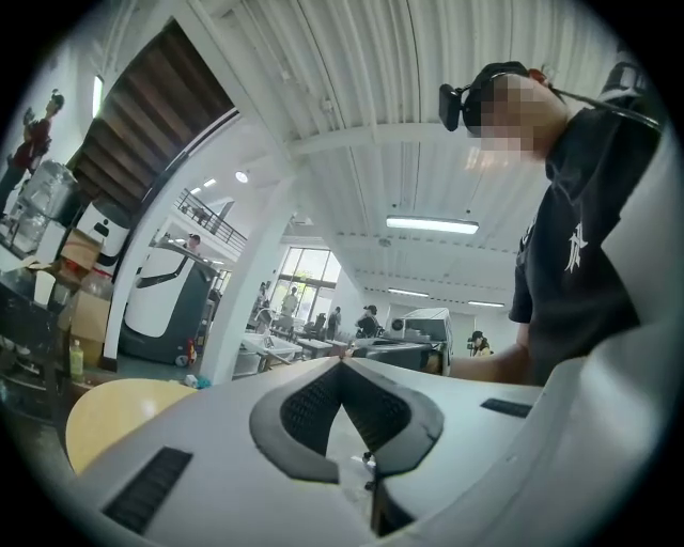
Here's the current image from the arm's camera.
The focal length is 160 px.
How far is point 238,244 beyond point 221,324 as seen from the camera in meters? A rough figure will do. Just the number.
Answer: 5.5
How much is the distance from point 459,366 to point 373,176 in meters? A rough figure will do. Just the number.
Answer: 2.0
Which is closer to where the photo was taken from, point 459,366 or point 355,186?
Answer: point 459,366
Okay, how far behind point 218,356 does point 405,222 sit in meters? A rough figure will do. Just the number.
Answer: 0.8
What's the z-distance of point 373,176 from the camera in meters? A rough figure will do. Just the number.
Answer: 1.7
